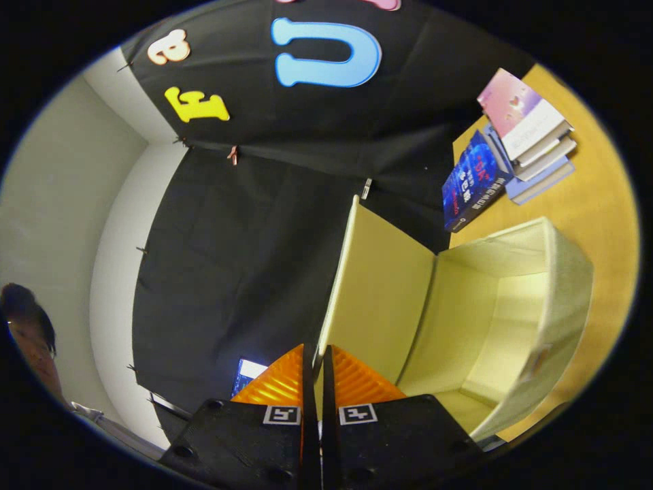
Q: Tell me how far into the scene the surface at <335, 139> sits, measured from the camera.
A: I'd say 890 millimeters.
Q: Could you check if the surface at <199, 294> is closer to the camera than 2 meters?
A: Yes
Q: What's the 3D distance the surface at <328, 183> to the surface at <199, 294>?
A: 891 millimeters or so.
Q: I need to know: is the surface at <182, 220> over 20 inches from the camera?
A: Yes
